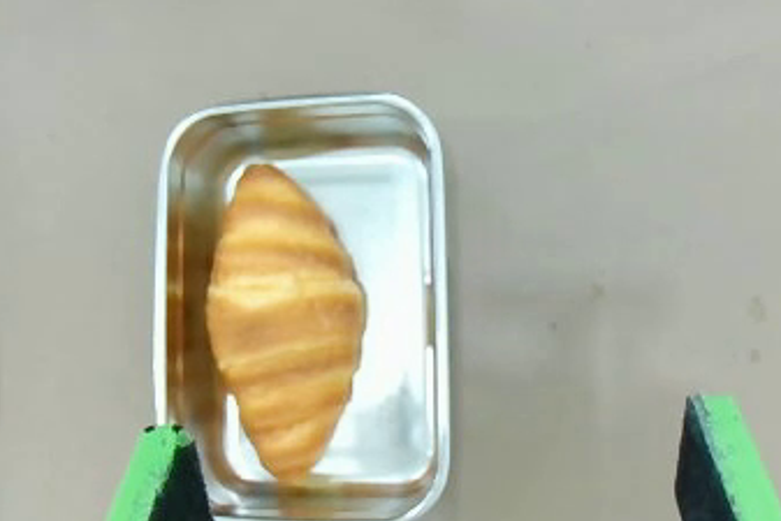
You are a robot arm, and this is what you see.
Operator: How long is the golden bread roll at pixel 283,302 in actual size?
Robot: Roughly 5.1 in
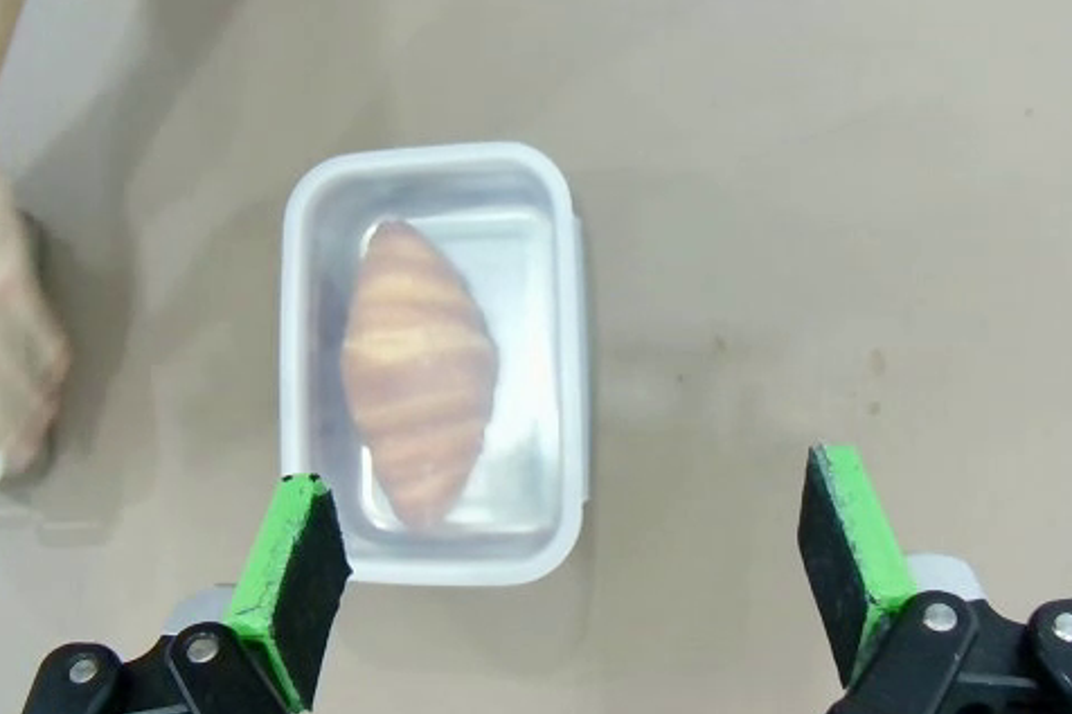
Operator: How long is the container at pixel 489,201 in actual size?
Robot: Roughly 7.7 in
